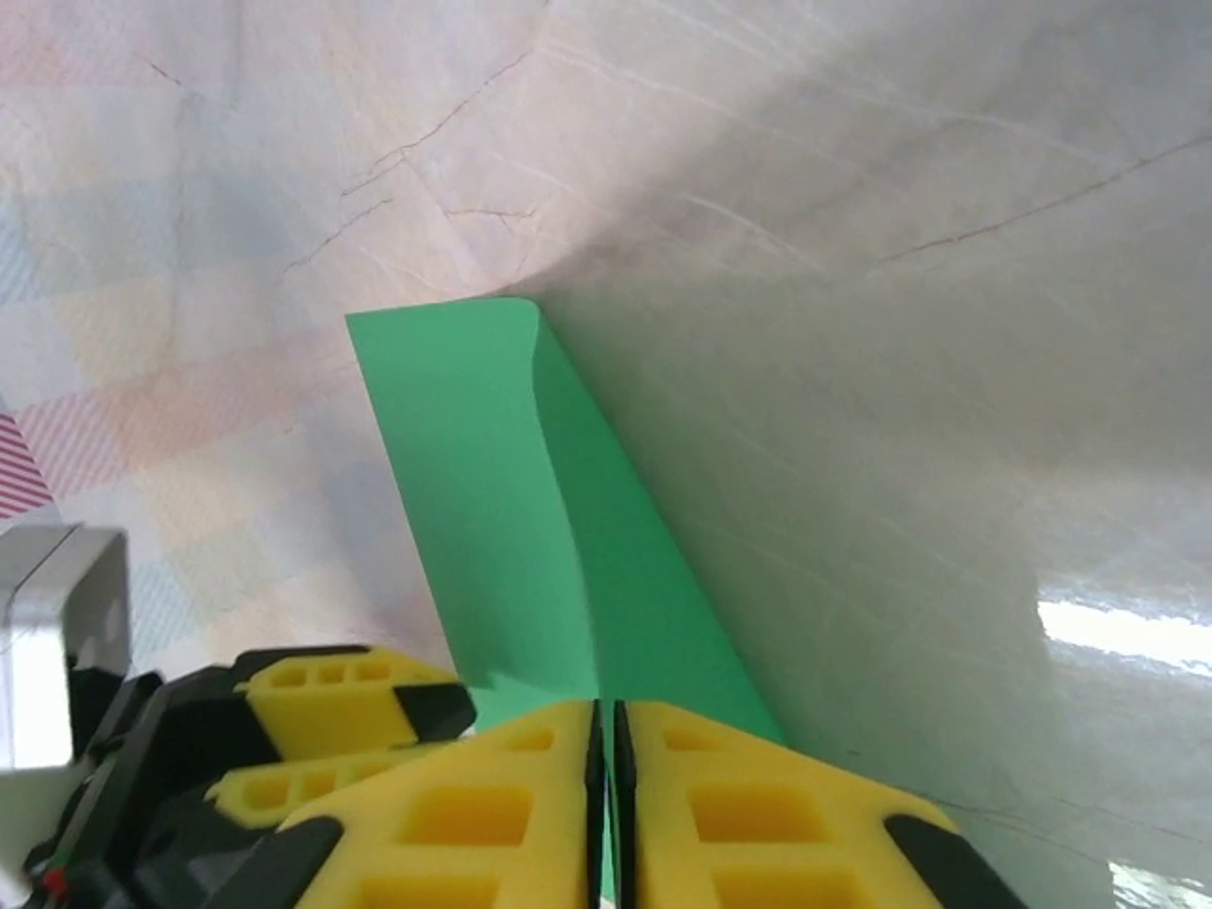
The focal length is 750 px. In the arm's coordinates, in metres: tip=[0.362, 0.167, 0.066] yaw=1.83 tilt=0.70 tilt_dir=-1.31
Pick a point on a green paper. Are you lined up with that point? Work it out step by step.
Green paper: at (565, 588)
Spot straight below the gripper: (814, 544)
Error right in the image ≈ -0.059 m
Error up in the image ≈ -0.036 m
Image right, in the arm's axes = (cos(yaw), sin(yaw)) = (cos(1.83), sin(1.83)) = (-0.256, 0.967)
Image up, in the arm's axes = (-sin(yaw), cos(yaw)) = (-0.967, -0.256)
Move = error right × image right + error up × image up = -0.059 × (-0.256, 0.967) + (-0.036) × (-0.967, -0.256) = (0.050, -0.048) m
Goal = tip + move = (0.362, 0.167) + (0.050, -0.048) = (0.412, 0.119) m
Distance to move = √(0.050² + (-0.048)²) = 0.069 m
Lined up (within 0.02 m)? 0.069 ≥ 0.02, so no
